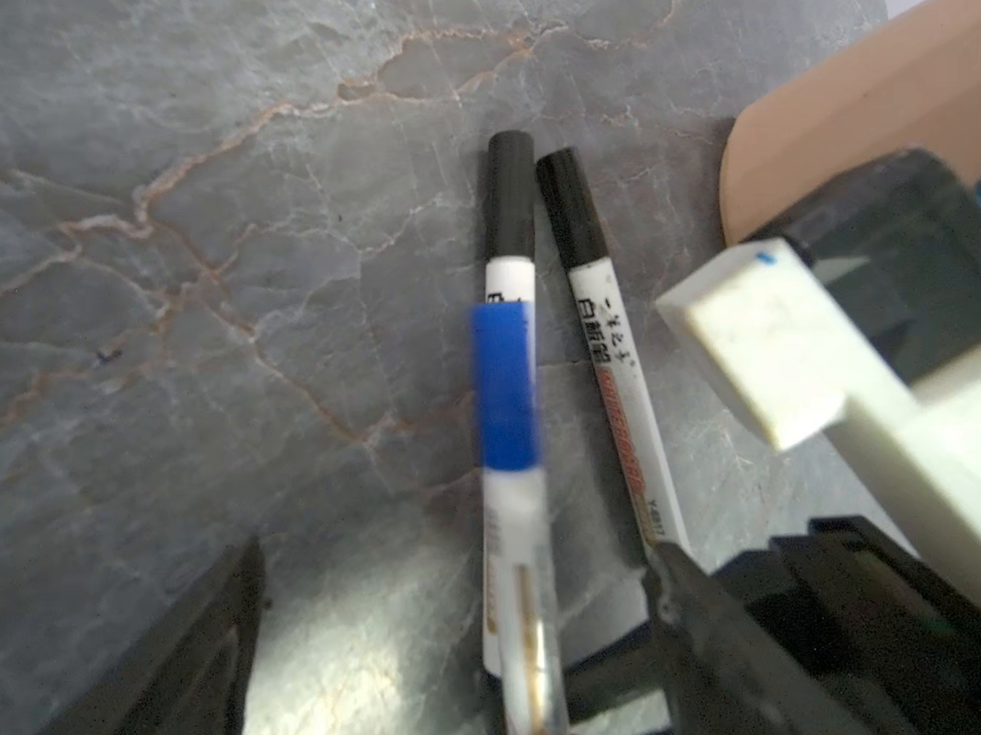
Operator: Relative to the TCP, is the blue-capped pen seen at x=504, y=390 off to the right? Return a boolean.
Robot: True
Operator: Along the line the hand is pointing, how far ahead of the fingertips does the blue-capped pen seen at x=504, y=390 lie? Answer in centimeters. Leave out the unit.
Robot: 4.0
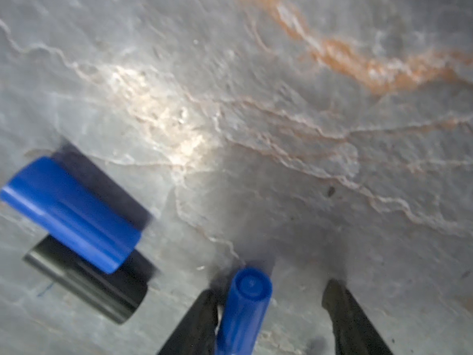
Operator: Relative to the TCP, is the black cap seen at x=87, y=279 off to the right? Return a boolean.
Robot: False
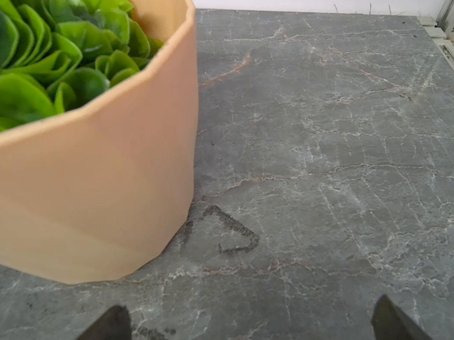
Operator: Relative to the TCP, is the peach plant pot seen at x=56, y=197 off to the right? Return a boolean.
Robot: False
